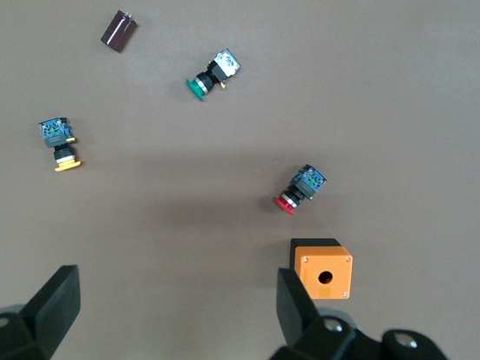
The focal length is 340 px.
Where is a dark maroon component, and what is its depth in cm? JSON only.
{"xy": [123, 26], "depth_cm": 47.9}
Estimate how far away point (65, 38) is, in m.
0.51
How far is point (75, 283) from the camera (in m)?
0.15
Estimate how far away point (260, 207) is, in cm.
54.9
